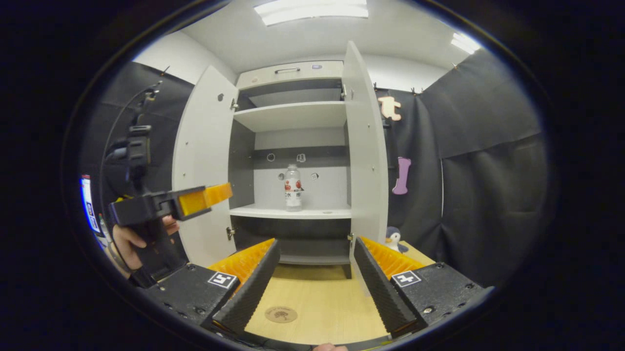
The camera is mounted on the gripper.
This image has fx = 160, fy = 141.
the surface at [292, 200] or the surface at [406, 274] in front = surface at [406, 274]
measured depth of the surface at [197, 229] (cm) = 37.2
depth excess of the surface at [422, 242] over the surface at [358, 100] (cm) = 63.3
the surface at [388, 217] depth (cm) = 102.7
depth reading for the surface at [316, 201] (cm) = 81.6
Euclidean the surface at [316, 201]–the surface at [197, 229] (cm) = 58.6
